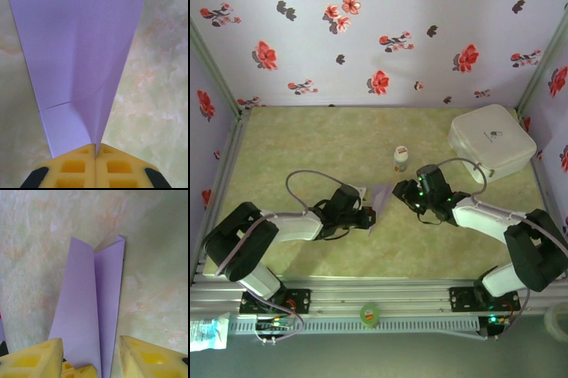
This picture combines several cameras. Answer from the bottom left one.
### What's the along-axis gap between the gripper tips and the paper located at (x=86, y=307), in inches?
2.6

